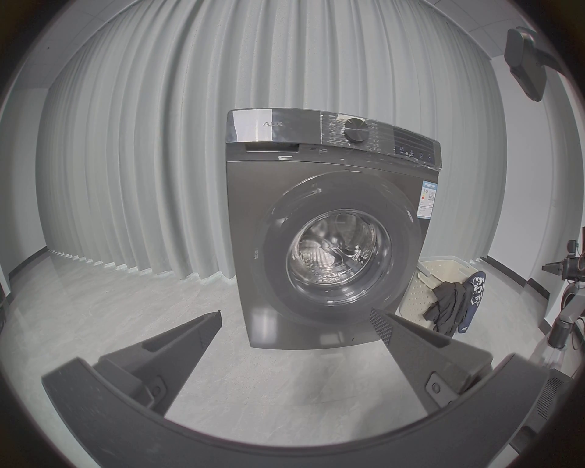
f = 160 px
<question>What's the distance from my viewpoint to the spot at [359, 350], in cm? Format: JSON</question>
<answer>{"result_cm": 57.3}</answer>
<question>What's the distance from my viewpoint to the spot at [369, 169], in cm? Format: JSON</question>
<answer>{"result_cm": 33.6}</answer>
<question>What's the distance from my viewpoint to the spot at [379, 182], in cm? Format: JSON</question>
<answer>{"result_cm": 31.3}</answer>
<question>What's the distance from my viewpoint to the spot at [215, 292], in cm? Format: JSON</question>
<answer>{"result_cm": 89.7}</answer>
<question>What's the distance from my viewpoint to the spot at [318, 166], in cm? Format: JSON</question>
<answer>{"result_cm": 33.4}</answer>
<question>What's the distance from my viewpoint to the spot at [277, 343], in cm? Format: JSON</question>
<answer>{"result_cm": 55.1}</answer>
